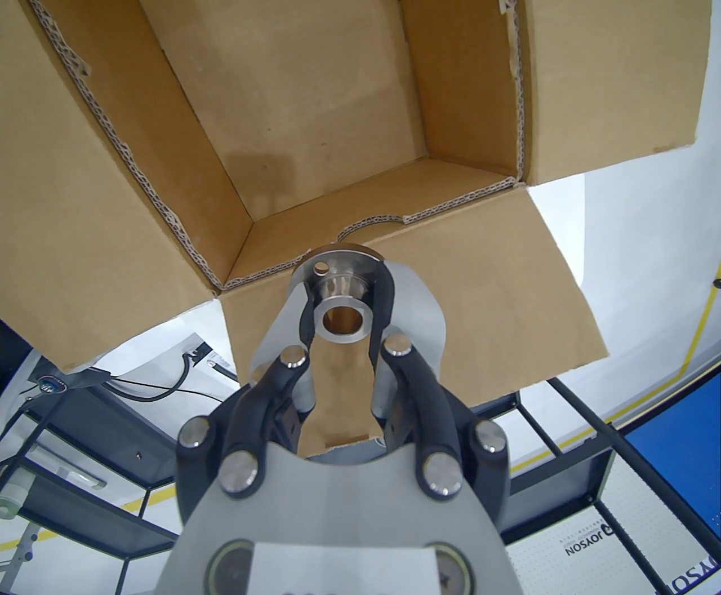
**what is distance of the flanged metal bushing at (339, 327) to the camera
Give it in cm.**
~13 centimeters.

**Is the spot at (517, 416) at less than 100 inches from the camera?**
Yes.

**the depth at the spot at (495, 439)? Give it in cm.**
~7 centimeters.

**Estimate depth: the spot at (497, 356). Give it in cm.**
~16 centimeters.

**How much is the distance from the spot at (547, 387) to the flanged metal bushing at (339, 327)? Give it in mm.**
~2047 millimeters.

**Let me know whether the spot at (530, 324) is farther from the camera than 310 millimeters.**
No.

